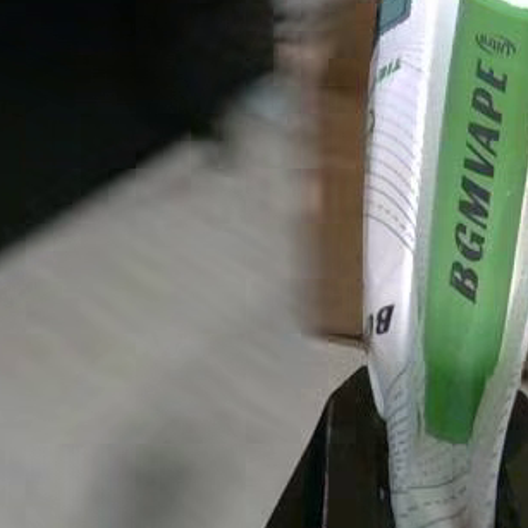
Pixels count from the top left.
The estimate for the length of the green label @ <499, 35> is 4.5 cm.
